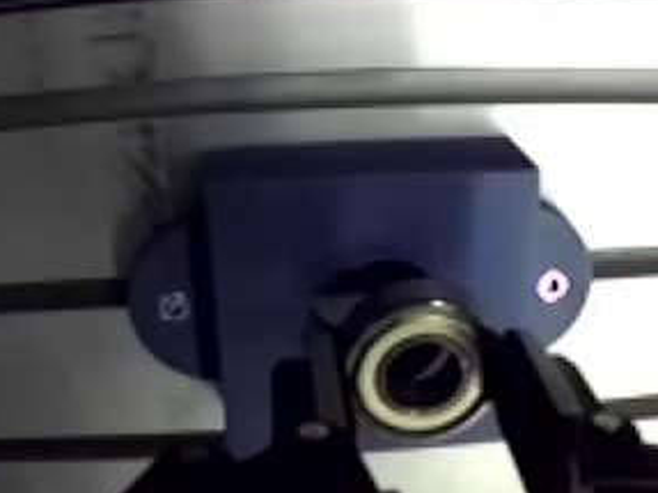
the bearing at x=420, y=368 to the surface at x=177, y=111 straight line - 3 inches
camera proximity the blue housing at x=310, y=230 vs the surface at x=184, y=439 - the blue housing at x=310, y=230
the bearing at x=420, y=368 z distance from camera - 7 inches
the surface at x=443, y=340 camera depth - 7 inches
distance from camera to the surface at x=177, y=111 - 8 inches
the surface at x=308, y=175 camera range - 8 inches
